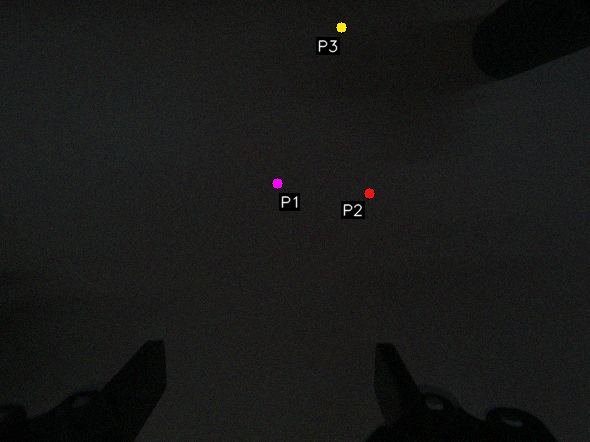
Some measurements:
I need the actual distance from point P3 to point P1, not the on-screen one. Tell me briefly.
As the crow flies, point P3 to point P1 is 24.6 cm.
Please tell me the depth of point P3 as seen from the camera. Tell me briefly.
The camera sees point P3 at a depth of 51.7 cm.
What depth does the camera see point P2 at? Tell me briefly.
In camera coordinates, point P2 has a depth of 55.6 cm.
